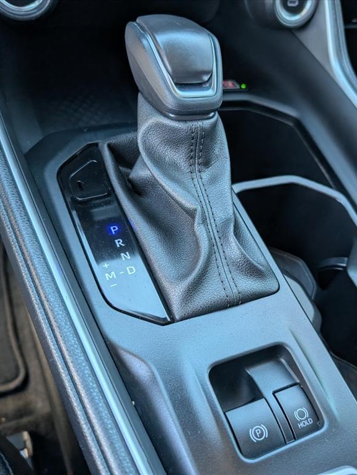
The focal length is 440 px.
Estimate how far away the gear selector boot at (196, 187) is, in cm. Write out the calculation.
Opposite edges: (139, 16), (213, 311)
Physical size ≈ 19.6 cm
Apparent size = √((213 − 139)² + (311 − 16)²) = 304 px
Distance = focal length × physical size / apparent size = 440 × 19.6 / 304 = 28.4 cm
